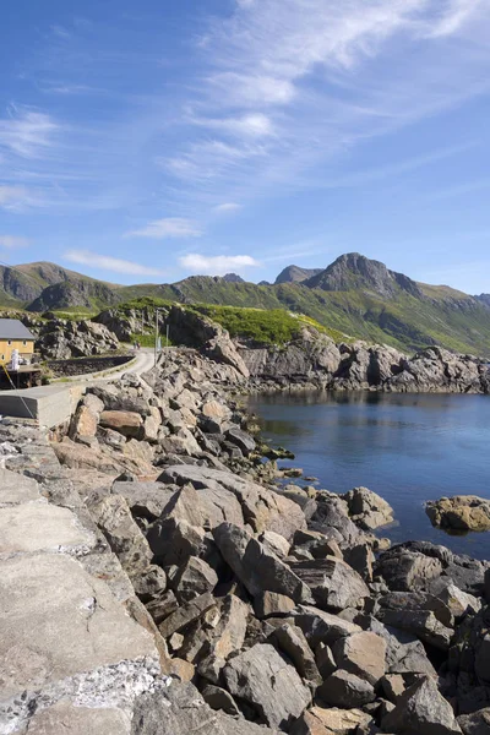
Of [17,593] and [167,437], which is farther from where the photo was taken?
[167,437]

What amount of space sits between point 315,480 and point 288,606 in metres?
29.0

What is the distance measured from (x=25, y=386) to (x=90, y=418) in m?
13.3

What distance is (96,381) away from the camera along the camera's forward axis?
37.4 meters

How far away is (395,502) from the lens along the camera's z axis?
36.8 metres

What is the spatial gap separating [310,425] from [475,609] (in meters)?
52.6

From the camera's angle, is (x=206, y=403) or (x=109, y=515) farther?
(x=206, y=403)

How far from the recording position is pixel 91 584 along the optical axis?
728 cm

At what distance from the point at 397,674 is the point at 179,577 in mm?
5539

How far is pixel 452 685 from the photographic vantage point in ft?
43.4

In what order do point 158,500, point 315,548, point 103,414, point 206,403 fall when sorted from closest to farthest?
point 158,500, point 315,548, point 103,414, point 206,403

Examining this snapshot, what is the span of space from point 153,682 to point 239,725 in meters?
1.19

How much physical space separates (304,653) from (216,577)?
2614 millimetres

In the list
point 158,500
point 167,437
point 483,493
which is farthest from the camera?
point 483,493

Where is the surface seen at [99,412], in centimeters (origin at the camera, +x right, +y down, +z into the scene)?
(-772, 238, 2891)

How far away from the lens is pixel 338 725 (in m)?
9.80

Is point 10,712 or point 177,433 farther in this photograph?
point 177,433

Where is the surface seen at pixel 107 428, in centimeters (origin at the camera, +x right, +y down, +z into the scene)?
(-717, 315, 2827)

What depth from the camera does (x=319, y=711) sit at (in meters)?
9.81

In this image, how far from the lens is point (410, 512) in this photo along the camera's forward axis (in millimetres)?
34812

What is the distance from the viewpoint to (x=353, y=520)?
3120cm

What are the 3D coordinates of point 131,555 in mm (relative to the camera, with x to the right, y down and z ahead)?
(-2309, 3832, 11078)

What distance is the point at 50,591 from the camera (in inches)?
275
